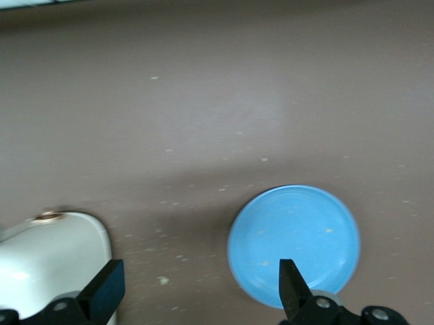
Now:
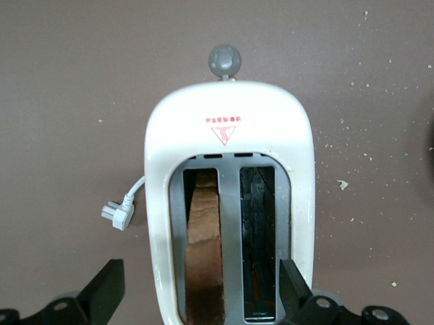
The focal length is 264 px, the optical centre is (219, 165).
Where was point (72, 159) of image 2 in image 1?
out of view
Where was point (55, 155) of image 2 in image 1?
out of view
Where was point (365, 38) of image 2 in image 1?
[171, 168]
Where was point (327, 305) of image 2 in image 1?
on the gripper
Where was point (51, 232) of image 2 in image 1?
out of view
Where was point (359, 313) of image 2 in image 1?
on the gripper
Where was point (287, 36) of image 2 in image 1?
[111, 165]
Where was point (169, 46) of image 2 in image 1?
[18, 171]
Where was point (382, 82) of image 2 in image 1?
[187, 200]
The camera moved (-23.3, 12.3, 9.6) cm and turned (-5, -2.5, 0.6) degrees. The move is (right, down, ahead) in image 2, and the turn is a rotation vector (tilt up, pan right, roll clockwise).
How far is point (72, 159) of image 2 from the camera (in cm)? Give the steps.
Match in image 1: out of view, so can't triangulate
Estimated depth: about 35.2 cm
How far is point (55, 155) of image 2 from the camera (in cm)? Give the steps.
Match in image 1: out of view, so can't triangulate
Estimated depth: about 35.2 cm
